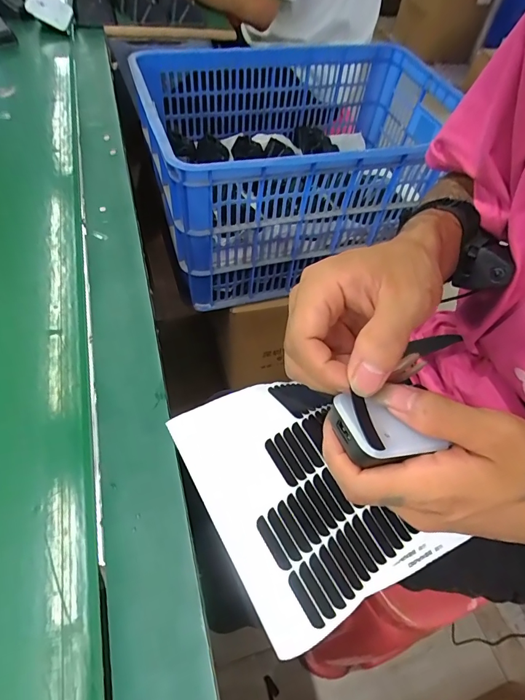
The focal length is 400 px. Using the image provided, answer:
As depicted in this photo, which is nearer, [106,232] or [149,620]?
[149,620]

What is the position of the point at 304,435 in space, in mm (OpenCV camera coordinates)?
(32, 66, 305)

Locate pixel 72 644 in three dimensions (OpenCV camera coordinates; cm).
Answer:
(-10.5, 16.2, 21.9)

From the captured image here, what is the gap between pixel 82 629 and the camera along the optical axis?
22.5 cm

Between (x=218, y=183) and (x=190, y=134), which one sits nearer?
(x=218, y=183)

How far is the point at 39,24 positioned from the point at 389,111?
2.312 ft

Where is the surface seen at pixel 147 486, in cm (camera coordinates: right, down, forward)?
(-7.6, 9.1, 26.4)

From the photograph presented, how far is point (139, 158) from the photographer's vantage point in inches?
39.73

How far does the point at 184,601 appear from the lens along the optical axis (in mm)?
227

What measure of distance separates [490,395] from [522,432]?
0.21 meters

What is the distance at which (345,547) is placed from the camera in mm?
277

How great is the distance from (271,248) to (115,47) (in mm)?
462

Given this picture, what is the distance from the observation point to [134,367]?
0.32 metres

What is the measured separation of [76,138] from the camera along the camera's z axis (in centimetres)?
51.2

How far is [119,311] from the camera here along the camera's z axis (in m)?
0.35

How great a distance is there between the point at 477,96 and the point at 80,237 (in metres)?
0.39

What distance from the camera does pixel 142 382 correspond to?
31.4 cm

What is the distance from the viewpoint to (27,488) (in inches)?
73.78

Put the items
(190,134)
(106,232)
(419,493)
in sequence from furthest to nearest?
(190,134)
(106,232)
(419,493)

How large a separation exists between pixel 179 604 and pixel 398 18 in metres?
2.94

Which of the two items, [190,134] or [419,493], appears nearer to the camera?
[419,493]

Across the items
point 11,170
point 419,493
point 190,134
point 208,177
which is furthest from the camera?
point 11,170

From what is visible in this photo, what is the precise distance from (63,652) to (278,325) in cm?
68.7
